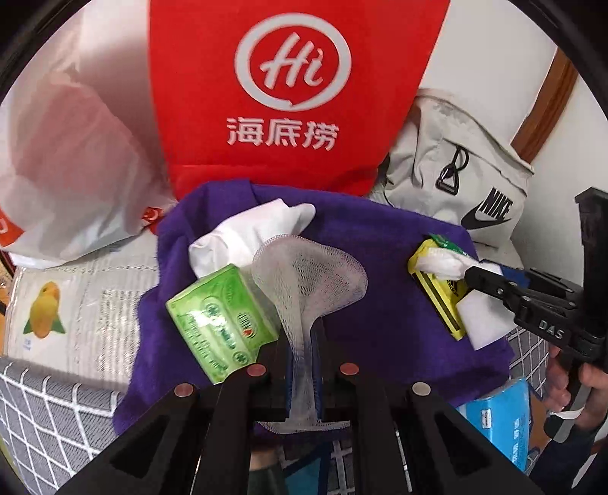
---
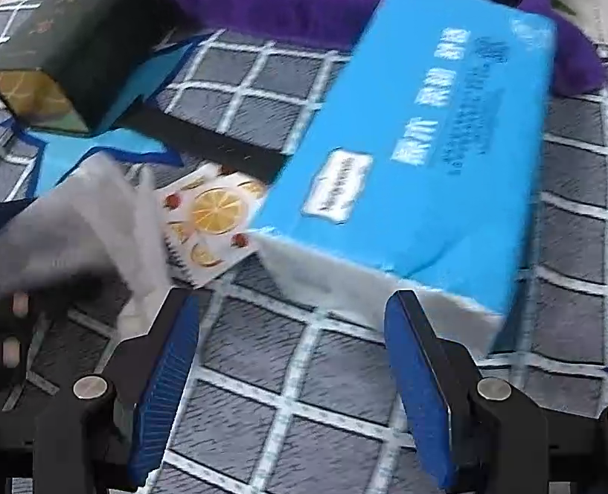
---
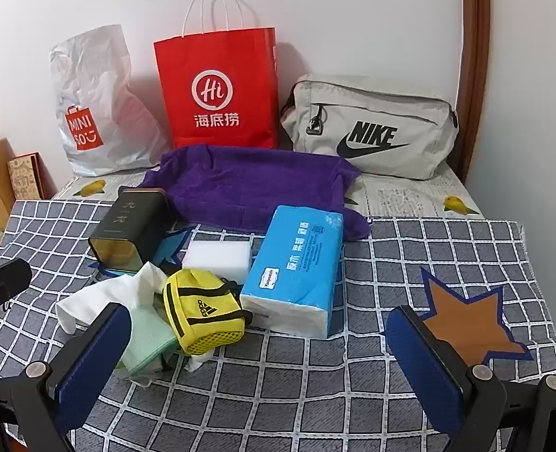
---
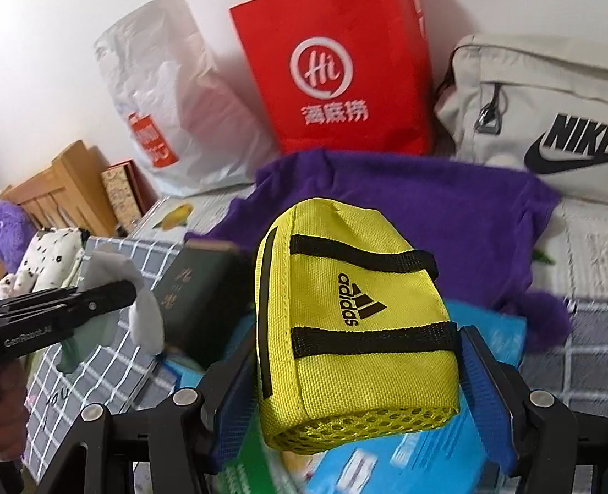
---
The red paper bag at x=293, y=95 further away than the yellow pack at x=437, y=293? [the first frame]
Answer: no
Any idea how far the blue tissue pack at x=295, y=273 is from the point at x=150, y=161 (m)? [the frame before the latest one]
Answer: 0.465 m
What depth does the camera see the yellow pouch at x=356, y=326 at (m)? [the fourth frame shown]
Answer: 0.107 m
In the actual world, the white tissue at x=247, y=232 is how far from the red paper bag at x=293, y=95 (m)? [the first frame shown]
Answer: 0.115 m
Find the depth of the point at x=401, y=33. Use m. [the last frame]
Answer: 0.313 m
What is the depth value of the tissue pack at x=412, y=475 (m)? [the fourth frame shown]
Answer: 0.143 m
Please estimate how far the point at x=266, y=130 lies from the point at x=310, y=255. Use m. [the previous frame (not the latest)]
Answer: 0.356 m
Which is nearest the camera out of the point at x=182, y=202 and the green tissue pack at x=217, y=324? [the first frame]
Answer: the green tissue pack at x=217, y=324
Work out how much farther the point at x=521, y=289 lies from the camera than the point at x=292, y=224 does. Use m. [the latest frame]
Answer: 0.081 m
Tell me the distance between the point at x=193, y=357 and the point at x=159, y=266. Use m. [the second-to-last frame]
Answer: 0.151 m
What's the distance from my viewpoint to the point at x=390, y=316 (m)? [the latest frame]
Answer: 0.113 m
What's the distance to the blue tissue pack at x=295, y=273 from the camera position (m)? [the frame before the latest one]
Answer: 0.299 m
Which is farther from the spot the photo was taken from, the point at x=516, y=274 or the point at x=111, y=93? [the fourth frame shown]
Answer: the point at x=111, y=93
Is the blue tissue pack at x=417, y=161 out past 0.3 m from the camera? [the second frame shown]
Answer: no
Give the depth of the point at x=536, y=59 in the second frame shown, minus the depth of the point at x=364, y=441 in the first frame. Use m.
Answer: 0.116 m
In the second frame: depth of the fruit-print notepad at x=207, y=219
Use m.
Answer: 0.217 m
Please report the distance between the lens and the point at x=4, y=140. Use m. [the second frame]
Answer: 0.271 m
